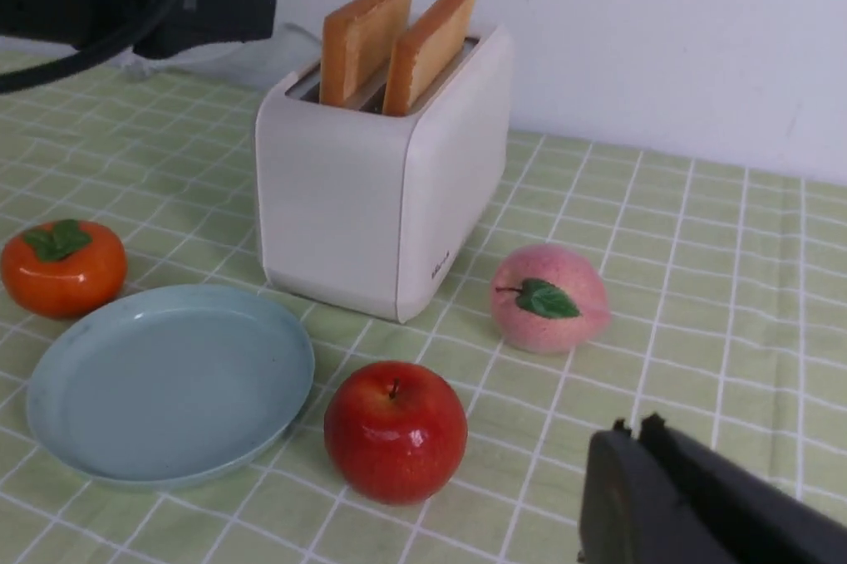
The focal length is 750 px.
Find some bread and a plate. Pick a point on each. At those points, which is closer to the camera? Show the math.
Bread: pixel (366, 22), depth ≈ 46.9 cm
Plate: pixel (170, 384), depth ≈ 51.8 cm
Depths: 46.9 < 51.8
Answer: bread
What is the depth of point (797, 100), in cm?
68.7
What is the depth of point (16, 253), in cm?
55.5
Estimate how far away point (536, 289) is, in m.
0.487
